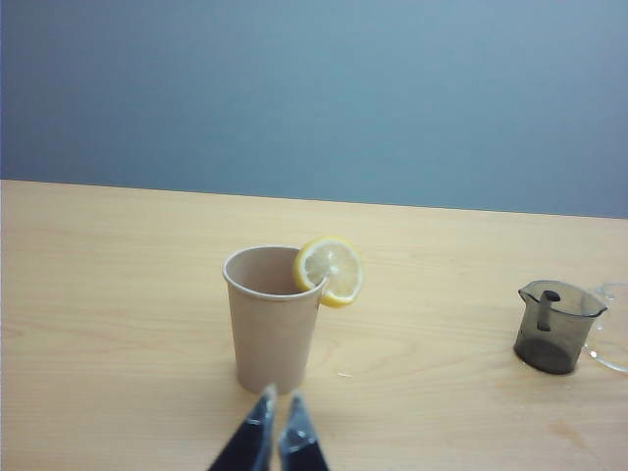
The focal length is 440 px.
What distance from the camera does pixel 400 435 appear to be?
0.309m

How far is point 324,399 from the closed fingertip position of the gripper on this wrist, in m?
0.252

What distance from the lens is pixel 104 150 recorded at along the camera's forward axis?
0.689m

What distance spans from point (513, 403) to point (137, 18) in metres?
0.643

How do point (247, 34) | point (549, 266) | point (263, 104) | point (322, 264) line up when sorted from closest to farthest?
point (322, 264) → point (549, 266) → point (247, 34) → point (263, 104)

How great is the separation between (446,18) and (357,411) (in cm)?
54.8

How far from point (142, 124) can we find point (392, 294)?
0.459 meters

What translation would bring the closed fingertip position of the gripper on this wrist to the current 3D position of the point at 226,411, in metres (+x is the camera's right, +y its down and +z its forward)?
(-0.059, 0.086, 0.221)

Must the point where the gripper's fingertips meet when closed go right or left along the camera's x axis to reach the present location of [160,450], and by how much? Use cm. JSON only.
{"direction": "left", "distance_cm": 9.3}

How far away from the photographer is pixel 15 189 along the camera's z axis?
668mm

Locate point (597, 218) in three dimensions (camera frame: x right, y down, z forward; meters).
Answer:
(0.469, -0.032, 0.766)

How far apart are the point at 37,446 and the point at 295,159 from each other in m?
0.515

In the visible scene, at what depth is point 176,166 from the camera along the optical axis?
2.304ft

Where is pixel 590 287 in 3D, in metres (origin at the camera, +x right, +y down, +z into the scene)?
(0.316, 0.061, 0.529)

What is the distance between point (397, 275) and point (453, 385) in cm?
17.9

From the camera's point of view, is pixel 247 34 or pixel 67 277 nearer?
pixel 67 277

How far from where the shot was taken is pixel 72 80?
2.114 ft

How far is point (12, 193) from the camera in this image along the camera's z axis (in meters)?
0.655

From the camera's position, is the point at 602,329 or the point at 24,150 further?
the point at 24,150

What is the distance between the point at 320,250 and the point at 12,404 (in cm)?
23.7

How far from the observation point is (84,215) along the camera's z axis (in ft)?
1.981

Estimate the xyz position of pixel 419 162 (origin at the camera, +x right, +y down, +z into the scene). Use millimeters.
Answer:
(156, -120, 715)

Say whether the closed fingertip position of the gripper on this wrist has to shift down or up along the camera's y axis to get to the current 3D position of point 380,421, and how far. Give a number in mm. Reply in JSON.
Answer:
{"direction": "down", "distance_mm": 94}

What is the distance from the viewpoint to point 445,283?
0.512 meters

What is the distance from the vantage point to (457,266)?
1.821 feet

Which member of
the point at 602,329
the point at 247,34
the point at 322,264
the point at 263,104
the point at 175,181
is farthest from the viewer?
the point at 175,181

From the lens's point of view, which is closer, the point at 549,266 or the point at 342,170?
the point at 549,266
